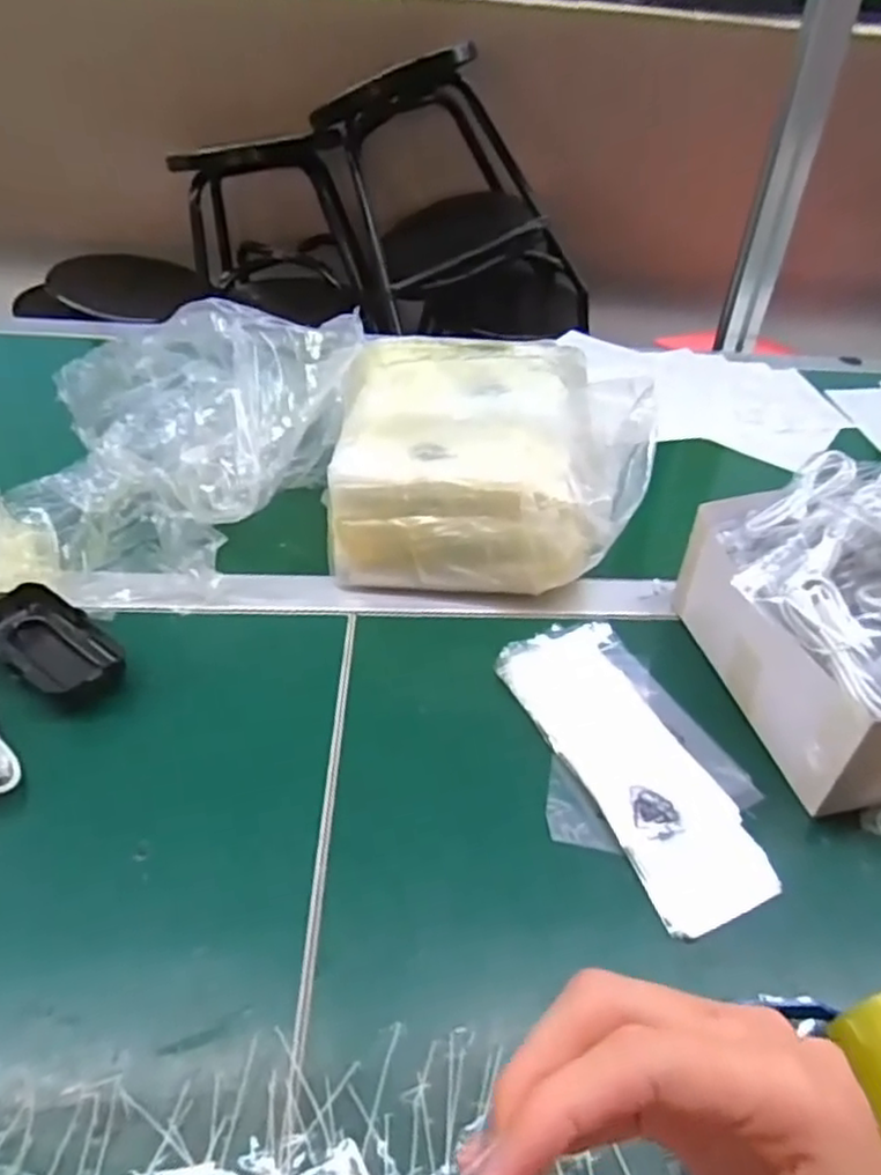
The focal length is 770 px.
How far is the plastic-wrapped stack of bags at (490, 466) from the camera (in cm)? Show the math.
Edge pixels: (328, 464), (653, 462)
Real span: about 26.5 cm
Span in pixels = sqrt((653 - 328)^2 + (464 - 462)^2) = 325 px
Distance from the camera = focal length * real span / span in pixels = 770 * 26.5 / 325 = 62.8 cm
